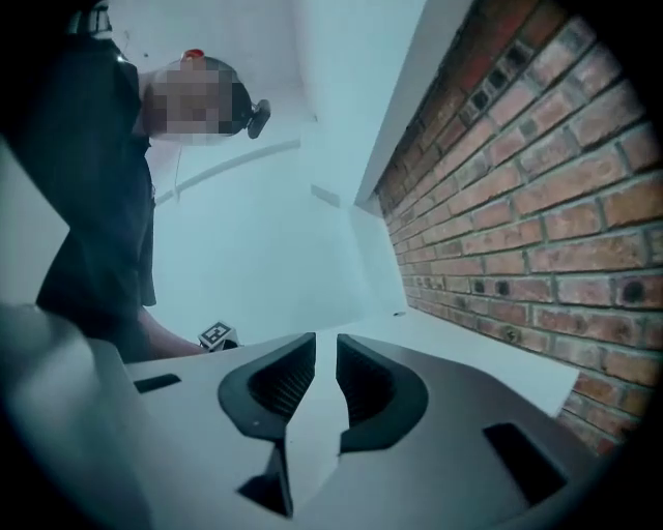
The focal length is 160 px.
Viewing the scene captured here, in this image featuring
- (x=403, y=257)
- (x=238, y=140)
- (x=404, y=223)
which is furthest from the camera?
(x=238, y=140)

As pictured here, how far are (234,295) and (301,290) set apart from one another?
488mm

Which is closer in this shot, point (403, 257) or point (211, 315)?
point (403, 257)

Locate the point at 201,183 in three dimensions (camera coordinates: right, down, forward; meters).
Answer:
(-1.127, -0.679, 1.081)

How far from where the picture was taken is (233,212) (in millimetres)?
1047

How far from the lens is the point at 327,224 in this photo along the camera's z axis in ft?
3.362

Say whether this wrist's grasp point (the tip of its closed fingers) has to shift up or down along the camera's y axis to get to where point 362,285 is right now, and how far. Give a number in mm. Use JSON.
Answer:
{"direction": "down", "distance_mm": 92}

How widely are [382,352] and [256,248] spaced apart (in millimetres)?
1087

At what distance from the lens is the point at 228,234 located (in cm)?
103.3

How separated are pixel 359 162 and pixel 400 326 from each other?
71.5 cm

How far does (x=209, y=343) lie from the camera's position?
23.8 centimetres

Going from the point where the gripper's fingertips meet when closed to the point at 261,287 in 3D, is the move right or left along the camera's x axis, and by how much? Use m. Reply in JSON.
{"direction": "left", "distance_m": 0.441}

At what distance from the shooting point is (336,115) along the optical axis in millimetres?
644

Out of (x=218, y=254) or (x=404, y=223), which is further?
(x=218, y=254)

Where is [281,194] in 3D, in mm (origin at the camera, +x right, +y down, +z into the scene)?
(-342, -476, 1052)

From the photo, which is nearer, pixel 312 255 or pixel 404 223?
pixel 404 223

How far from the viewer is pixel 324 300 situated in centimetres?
96.3

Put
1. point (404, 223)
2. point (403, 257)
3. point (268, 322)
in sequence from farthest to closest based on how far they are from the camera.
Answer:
point (268, 322), point (403, 257), point (404, 223)

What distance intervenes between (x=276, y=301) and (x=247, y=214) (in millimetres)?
655

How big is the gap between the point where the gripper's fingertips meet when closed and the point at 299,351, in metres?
0.026

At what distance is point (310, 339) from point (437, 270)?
587 millimetres

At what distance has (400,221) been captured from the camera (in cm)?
69.8

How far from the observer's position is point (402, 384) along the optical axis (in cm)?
4.9

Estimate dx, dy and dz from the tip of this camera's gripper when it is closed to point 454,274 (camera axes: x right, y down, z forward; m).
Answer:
(0.411, -0.006, 0.321)

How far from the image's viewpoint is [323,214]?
1.032 metres

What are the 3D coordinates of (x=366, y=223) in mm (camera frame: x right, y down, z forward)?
(217, -218, 889)

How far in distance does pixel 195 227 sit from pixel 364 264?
1.338m
